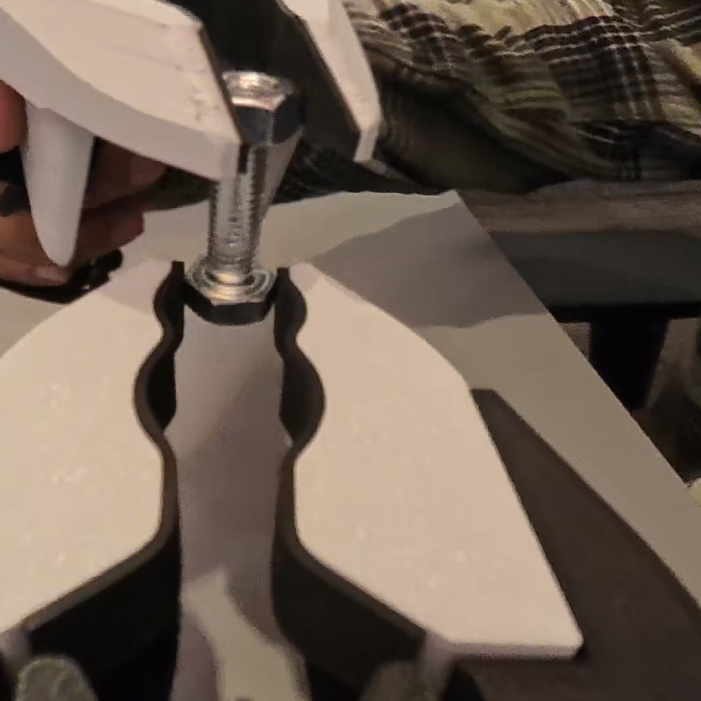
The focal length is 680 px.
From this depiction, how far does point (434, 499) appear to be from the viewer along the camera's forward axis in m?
0.081

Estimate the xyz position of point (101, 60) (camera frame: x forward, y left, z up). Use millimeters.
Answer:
(91, 36, 42)

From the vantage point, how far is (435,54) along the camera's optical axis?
30.4 cm

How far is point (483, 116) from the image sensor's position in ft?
1.076

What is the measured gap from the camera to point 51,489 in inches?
2.88

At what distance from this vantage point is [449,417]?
9.3cm

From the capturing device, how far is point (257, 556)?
235 mm

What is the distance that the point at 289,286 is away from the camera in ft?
0.387

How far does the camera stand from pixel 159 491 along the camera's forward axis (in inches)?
2.96

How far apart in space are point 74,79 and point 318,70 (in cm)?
3.8

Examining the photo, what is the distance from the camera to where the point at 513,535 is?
0.259 ft

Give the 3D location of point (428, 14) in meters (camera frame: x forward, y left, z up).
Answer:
(0.304, -0.032, 0.152)

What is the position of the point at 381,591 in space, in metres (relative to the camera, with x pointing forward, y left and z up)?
(0.070, -0.002, -0.024)
